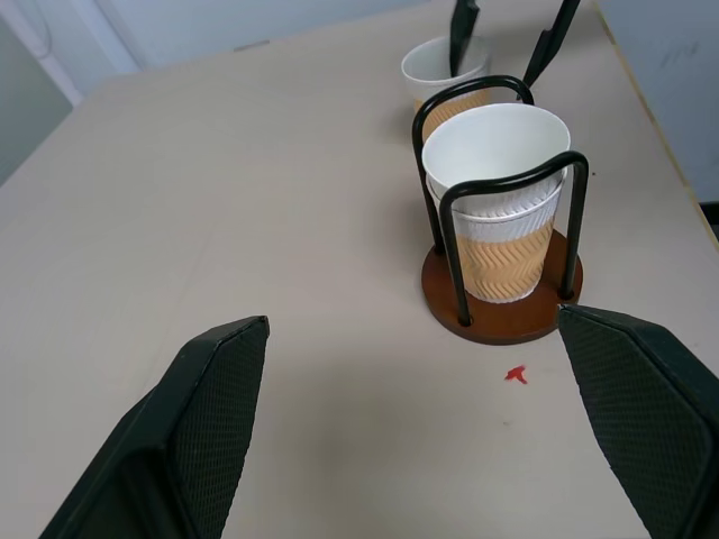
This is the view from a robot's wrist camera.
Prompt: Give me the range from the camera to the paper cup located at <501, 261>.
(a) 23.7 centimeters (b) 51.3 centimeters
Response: (a)

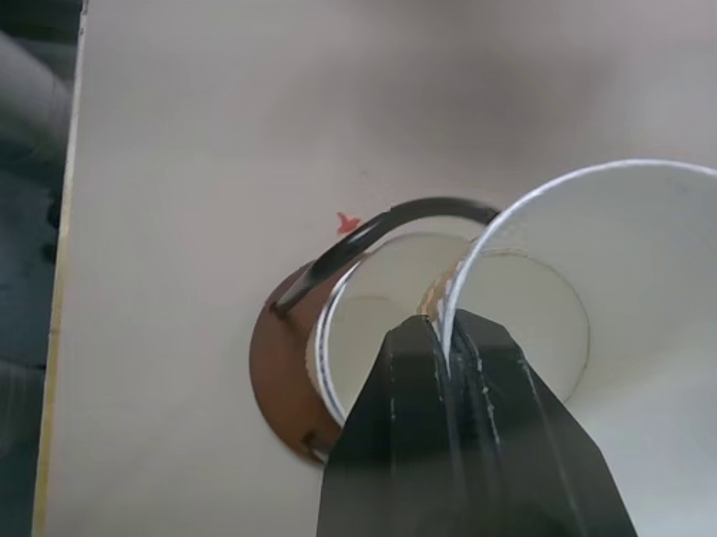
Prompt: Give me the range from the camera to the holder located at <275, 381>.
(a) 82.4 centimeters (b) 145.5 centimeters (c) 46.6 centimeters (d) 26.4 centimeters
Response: (d)

